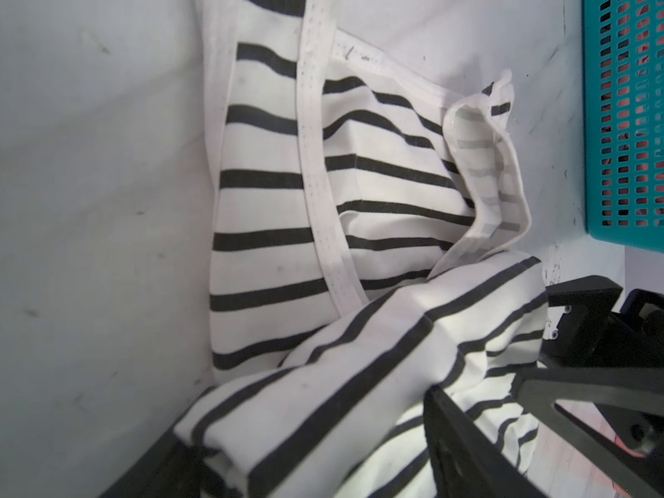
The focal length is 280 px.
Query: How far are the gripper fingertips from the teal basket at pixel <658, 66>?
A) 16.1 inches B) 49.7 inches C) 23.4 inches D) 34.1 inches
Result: A)
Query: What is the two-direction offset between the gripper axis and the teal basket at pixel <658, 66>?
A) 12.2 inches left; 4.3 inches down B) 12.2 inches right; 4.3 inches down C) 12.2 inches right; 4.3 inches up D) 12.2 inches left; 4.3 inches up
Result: C)
